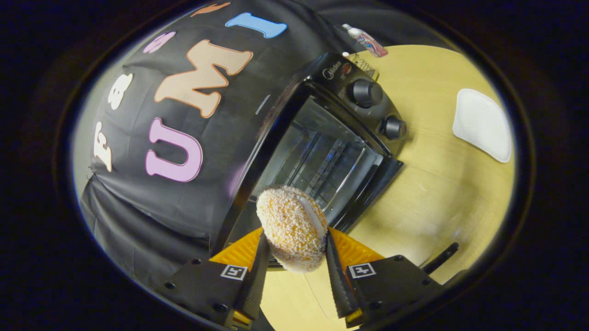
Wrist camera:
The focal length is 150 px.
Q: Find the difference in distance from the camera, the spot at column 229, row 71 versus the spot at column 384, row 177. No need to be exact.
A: About 223 millimeters
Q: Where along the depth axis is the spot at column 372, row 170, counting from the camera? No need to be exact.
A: About 200 millimeters
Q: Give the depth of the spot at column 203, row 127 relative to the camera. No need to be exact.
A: About 492 millimeters
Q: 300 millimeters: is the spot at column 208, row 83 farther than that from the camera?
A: Yep
